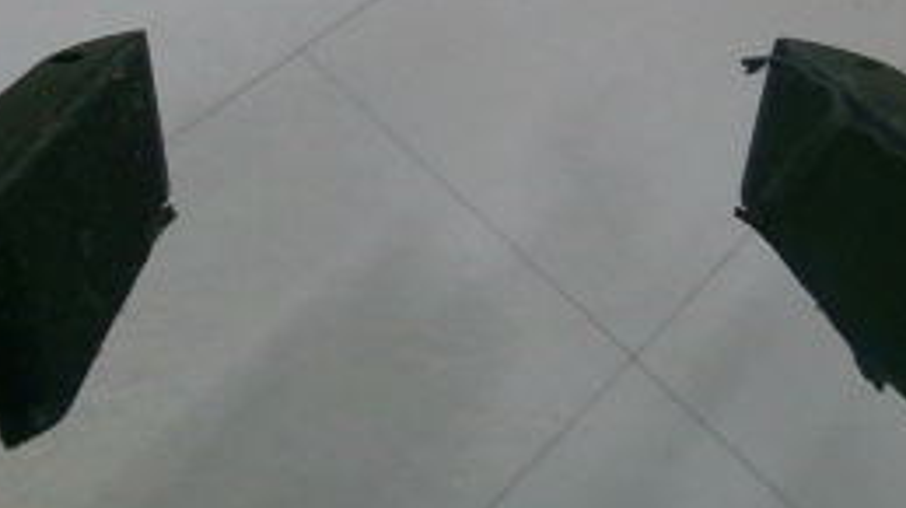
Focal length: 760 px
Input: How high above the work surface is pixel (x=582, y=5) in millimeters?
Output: Its height is 0 mm.
